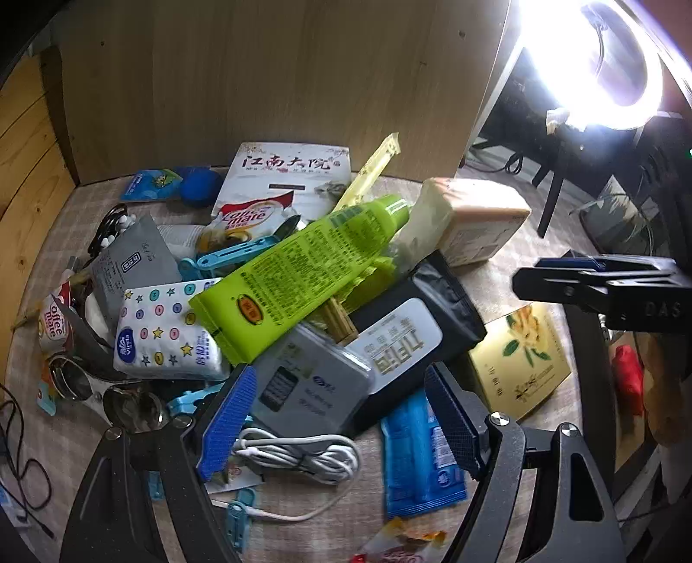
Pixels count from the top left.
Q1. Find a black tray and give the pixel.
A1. I can't answer that: there isn't a black tray in the photo.

Q2. Find the lime-green tube. Give the pixel, then the depth in cm.
A2. (299,264), 14.6 centimetres

Q3. Distance, the surface at (294,411) to the surface at (398,473)? Measure in cm. Tell me briefly.
A3. My estimate is 9.1 centimetres.

Q4. Point to the peach tissue pack.
A4. (476,225)

